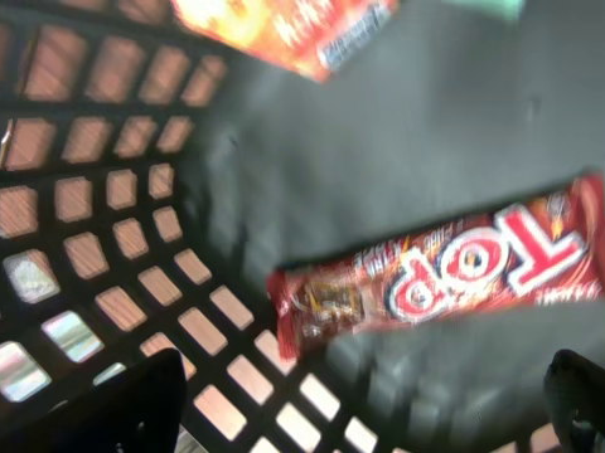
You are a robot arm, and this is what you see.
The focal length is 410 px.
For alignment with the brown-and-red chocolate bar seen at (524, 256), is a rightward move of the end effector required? yep
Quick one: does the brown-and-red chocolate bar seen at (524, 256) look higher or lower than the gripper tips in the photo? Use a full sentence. In the photo, the brown-and-red chocolate bar seen at (524, 256) appears higher than the gripper tips.
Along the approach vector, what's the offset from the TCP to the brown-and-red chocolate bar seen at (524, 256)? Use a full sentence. Measured along the approach axis, the fingertips are short of the brown-and-red chocolate bar seen at (524, 256) by 3.2 in.
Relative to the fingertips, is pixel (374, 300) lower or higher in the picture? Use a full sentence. Pixel (374, 300) is higher in the picture.
